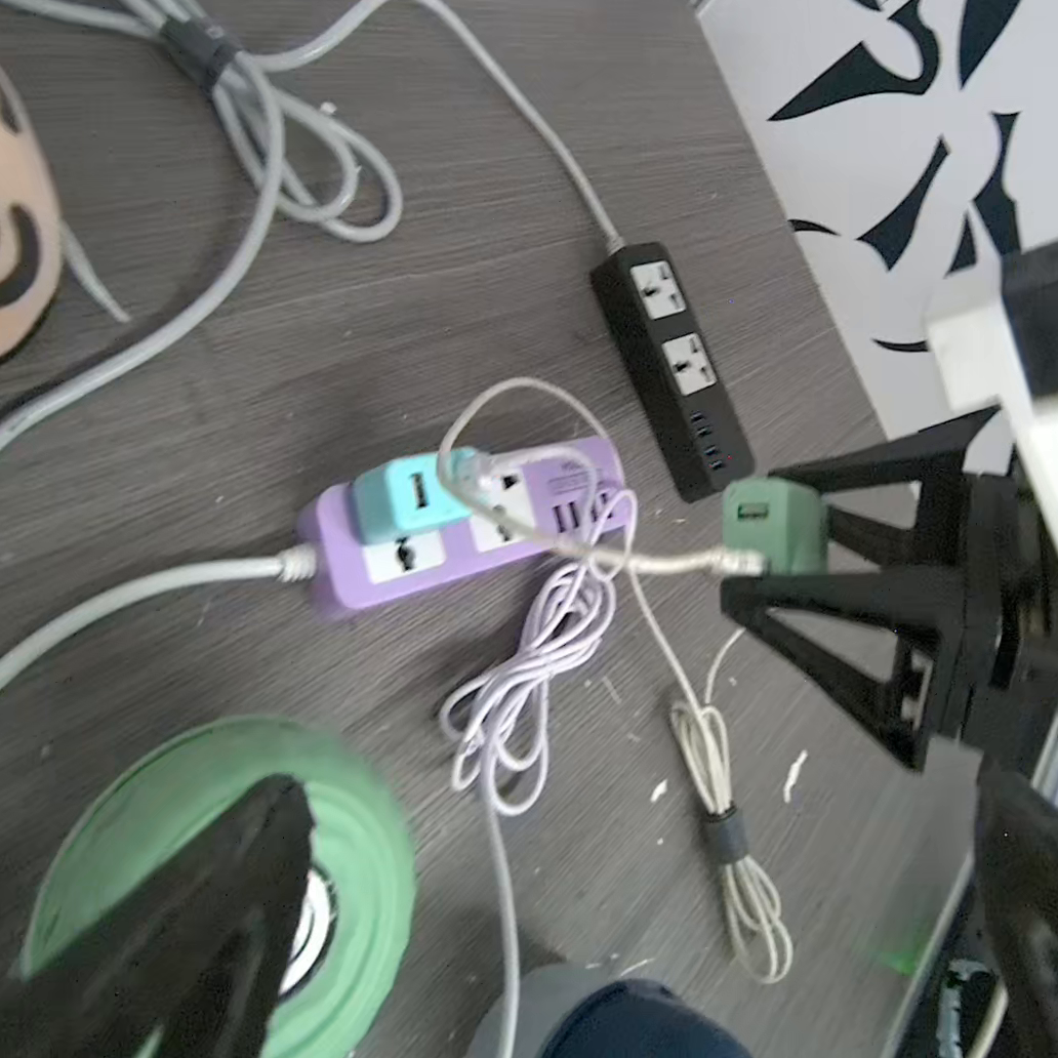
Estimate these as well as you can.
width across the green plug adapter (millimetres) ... 31
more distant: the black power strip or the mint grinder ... black power strip
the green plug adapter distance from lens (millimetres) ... 236
